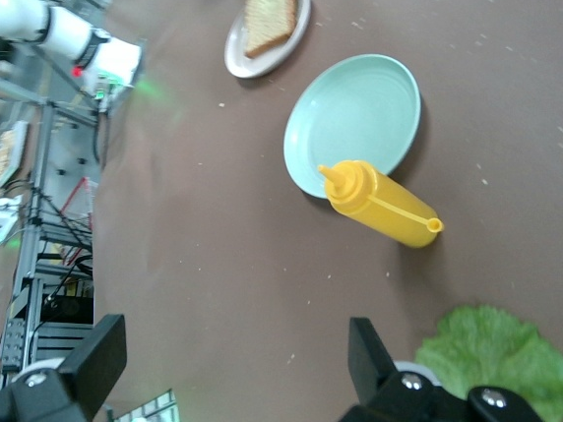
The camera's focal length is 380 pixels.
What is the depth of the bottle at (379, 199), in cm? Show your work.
Actual size ≈ 4.4 cm
Opposite edges: (363, 224), (392, 181)
Apparent size = √((392 - 363)² + (224 - 181)²) = 52 px
Distance = focal length · actual size / apparent size = 380 · 4.4 / 52 = 32.2 cm
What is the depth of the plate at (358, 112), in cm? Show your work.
Actual size ≈ 19.6 cm
Opposite edges: (283, 147), (419, 97)
Apparent size = √((419 - 283)² + (147 - 97)²) = 145 px
Distance = focal length · actual size / apparent size = 380 · 19.6 / 145 = 51.4 cm
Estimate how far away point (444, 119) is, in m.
0.425
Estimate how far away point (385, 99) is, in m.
0.482
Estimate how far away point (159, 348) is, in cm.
64.9
